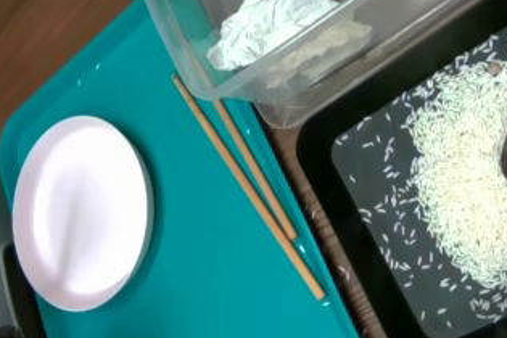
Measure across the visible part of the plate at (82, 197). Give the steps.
True span ~ 18.4 cm
Edges: (82, 116), (82, 309)
Apparent span = 309 - 116 = 193 px
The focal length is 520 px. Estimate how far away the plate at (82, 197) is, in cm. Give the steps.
Distance = focal length * true span / apparent span = 520 * 18.4 / 193 = 49.6 cm
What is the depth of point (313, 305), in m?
0.396
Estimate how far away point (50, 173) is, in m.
0.538
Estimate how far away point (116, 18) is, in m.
0.498
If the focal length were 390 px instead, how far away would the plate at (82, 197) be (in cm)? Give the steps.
Distance = focal length * true span / apparent span = 390 * 18.4 / 193 = 37.2 cm
